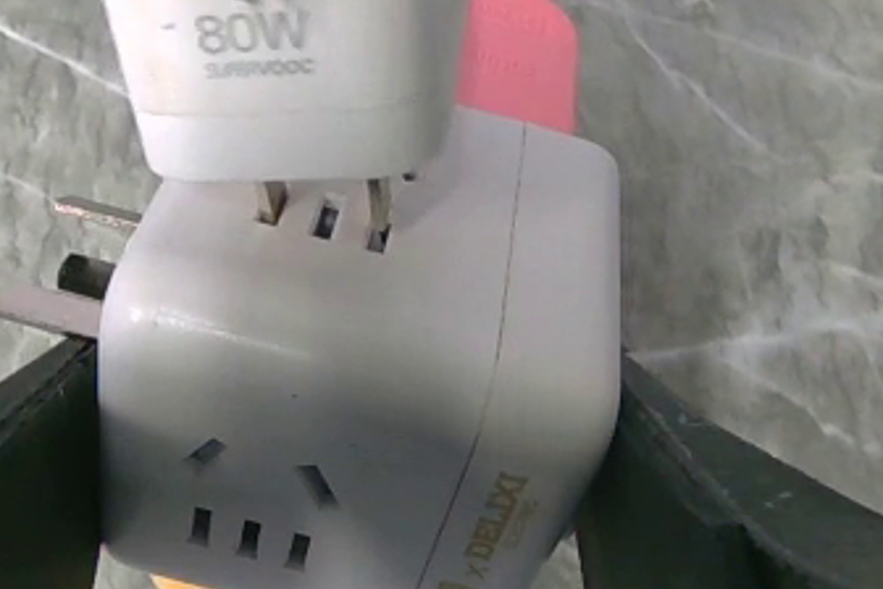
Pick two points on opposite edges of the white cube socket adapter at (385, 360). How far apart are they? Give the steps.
Actual size ≈ 5.5 cm
Edges: (110, 289), (613, 419)
Size in pixels = √((613 − 110)² + (419 − 289)²) = 520 px
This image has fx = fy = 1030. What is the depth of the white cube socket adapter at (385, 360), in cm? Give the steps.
Distance = focal length × actual size ÷ size in pixels = 1030 × 5.5 ÷ 520 = 10.9 cm
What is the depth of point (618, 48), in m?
0.267
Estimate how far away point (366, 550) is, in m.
0.122
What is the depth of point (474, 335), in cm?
11.1
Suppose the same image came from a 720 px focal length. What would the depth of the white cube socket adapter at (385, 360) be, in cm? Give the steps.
Distance = focal length × actual size ÷ size in pixels = 720 × 5.5 ÷ 520 = 7.6 cm
